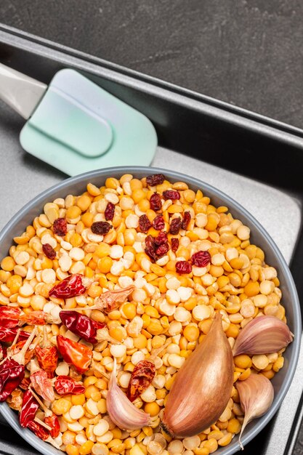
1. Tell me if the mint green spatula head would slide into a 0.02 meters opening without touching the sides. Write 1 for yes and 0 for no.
0
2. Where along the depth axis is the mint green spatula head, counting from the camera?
0.463 meters
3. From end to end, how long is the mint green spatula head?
0.068 meters
